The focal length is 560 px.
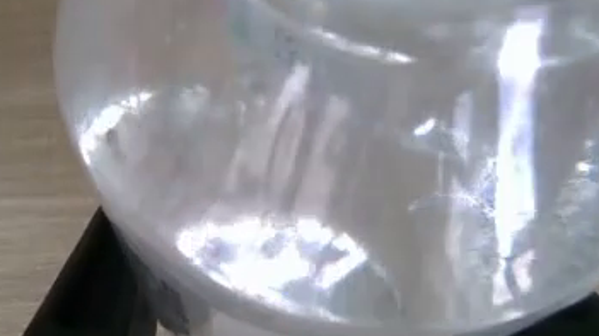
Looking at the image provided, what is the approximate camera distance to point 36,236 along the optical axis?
0.23m

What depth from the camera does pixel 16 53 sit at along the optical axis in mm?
261

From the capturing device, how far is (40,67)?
0.26 m

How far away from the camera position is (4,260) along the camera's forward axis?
229mm

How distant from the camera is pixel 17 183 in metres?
0.24

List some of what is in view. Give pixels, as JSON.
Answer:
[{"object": "bottle", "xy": [386, 104]}]

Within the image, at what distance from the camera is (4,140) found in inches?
9.71
